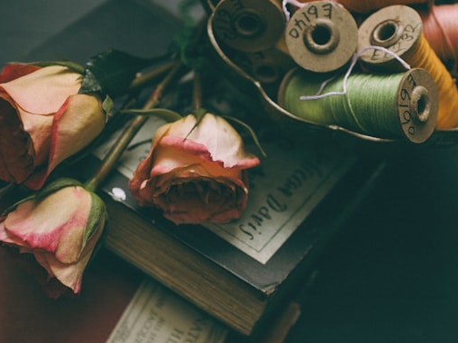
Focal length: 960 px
What depth would a depth sensor at the camera report for the hardbound book near (271, 212)? Tell me briefly.
About 17.3 in.
What's the 3D distance the yellow thread spool near (414, 54) to the hardbound book near (271, 212)? Tell me briefly.
Roughly 3.9 in in a straight line.
How far is the yellow thread spool near (414, 54) from where the picture was taken? Tell me briefly.
Estimated at 15.9 in.
How far does the camera sit from the green thread spool near (365, 102)? Answer in a sentence.
It's 15.5 in away.
Give the depth of the point at (346, 109) relative to the camera. Tell me briefly.
Roughly 15.9 in.
Report the depth value at the point at (98, 78). Answer in a sentence.
That's 16.1 in.
